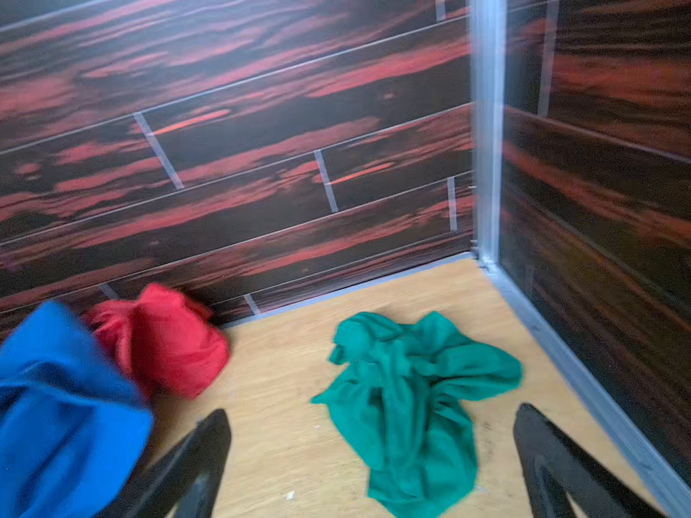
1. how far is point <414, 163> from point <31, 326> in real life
61.1 centimeters
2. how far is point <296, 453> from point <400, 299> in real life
27.7 centimeters
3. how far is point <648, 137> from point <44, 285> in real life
85.0 centimeters
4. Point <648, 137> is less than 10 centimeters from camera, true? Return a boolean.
False
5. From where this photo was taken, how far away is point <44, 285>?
54.8 centimeters
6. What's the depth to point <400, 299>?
53.2 centimeters
